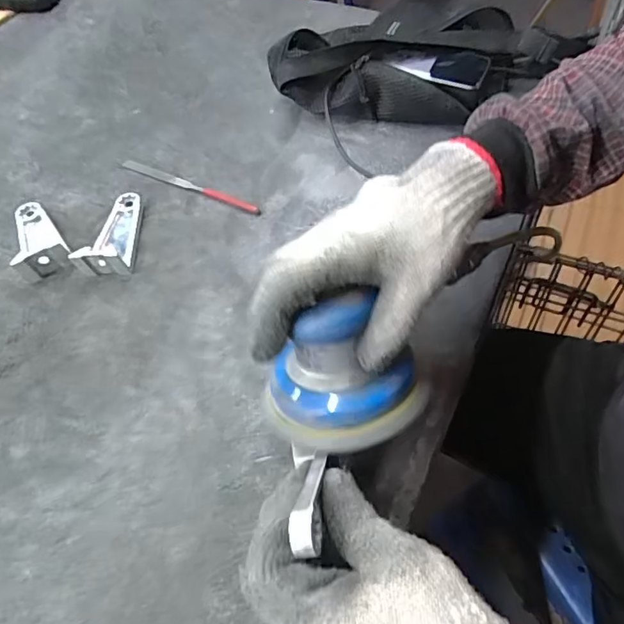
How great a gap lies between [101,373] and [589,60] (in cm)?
44.4

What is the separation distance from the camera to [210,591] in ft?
1.144

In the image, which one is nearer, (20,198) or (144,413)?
(144,413)

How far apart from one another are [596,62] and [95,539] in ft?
1.552

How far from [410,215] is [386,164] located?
0.251 m

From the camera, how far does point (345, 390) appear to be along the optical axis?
0.322 metres

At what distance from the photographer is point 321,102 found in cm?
55.5

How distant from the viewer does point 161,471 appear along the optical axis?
396 mm

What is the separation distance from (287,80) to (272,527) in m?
0.446

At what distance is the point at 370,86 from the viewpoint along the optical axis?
0.533 m

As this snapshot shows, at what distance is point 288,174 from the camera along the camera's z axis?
53.5 centimetres

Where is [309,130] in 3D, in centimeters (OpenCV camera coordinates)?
(-0.1, -20.5, 56.4)

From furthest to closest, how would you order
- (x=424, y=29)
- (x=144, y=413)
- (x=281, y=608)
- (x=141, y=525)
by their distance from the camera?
(x=424, y=29) > (x=144, y=413) > (x=141, y=525) > (x=281, y=608)

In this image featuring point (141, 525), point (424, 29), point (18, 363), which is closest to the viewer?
point (141, 525)

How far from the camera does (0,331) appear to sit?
0.486m

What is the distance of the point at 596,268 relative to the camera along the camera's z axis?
760 mm

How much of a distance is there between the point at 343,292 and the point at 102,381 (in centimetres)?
24.1

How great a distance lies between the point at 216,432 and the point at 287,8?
60.3 cm

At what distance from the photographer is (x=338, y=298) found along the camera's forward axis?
30.7 cm

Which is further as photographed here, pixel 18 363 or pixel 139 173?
pixel 139 173

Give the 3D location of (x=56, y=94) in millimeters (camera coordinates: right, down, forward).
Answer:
(-319, -277, 665)

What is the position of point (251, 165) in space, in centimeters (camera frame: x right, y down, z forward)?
(-6.4, -16.0, 55.1)
